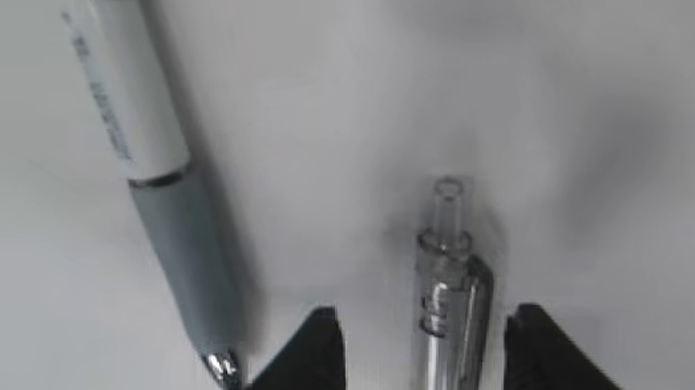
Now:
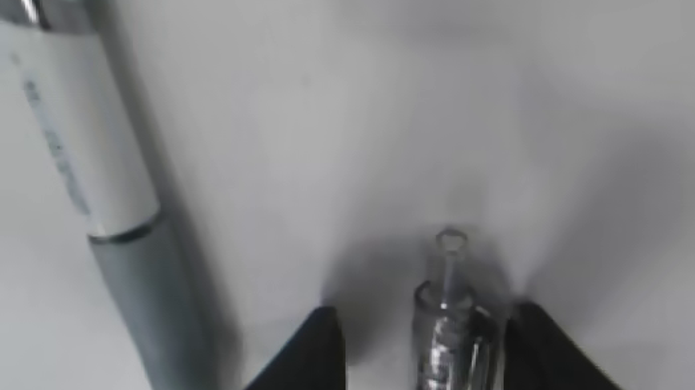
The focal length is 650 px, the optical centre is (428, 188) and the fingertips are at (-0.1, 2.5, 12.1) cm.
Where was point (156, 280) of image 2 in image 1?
[187, 223]
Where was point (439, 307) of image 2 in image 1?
[439, 247]
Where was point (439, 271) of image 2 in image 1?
[439, 216]
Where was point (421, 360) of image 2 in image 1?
[424, 298]
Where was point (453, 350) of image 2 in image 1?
[453, 288]
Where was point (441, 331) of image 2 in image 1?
[441, 270]
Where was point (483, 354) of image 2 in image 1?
[479, 297]
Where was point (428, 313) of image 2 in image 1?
[430, 254]
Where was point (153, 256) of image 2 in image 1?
[185, 201]
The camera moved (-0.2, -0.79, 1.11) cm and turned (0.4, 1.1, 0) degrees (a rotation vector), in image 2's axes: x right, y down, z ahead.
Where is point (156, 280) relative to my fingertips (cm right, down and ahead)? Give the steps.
Match in image 1: (187, 223)
Lens distortion: small
Without the rotation = (187, 223) rotated by (-0.4, -1.1, 0) degrees = (173, 228)
Shift in y = 228 − 280 = -52 px
Pixels from centre = 228 − 188 = 40 px
Depth = (focal length × move down − pixels from centre × move ahead) ÷ shift = (650 × (-0.79) − 40 × 1.11) ÷ (-52) = (-513.5 − 44.4) ÷ (-52) = -557.9 ÷ (-52) = 10.7 cm
Right of the camera = (x − centre x) × depth ÷ focal length = (156 − 428) × 10.7 ÷ 650 = -4.5 cm
Down from the camera = (y − centre y) × depth ÷ focal length = (280 − 188) × 10.7 ÷ 650 = 1.5 cm
From the fingertips = (right, down, depth) − fingertips = (-4.5, 1.5, 10.7) − (-0.1, 2.5, 12.1) = (-4.4, -1.0, -1.4) cm
Would the fingertips close on that exact spot? maybe
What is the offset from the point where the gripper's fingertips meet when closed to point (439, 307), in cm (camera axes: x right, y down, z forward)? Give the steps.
Match in image 1: (439, 247)
Lens distortion: small
Without the rotation = (439, 247) rotated by (-0.4, -1.1, 0) degrees = (427, 252)
Shift in y = 252 − 307 = -55 px
Pixels from centre = 252 − 188 = 64 px
Depth = (focal length × move down − pixels from centre × move ahead) ÷ shift = (650 × (-0.79) − 64 × 1.11) ÷ (-55) = (-513.5 − 71.04) ÷ (-55) = -584.54 ÷ (-55) = 10.6 cm
Right of the camera = (x − centre x) × depth ÷ focal length = (439 − 428) × 10.6 ÷ 650 = 0.2 cm
Down from the camera = (y − centre y) × depth ÷ focal length = (307 − 188) × 10.6 ÷ 650 = 1.9 cm
From the fingertips = (right, down, depth) − fingertips = (0.2, 1.9, 10.6) − (-0.1, 2.5, 12.1) = (0.3, -0.6, -1.5) cm
Would the fingertips close on that exact spot? maybe
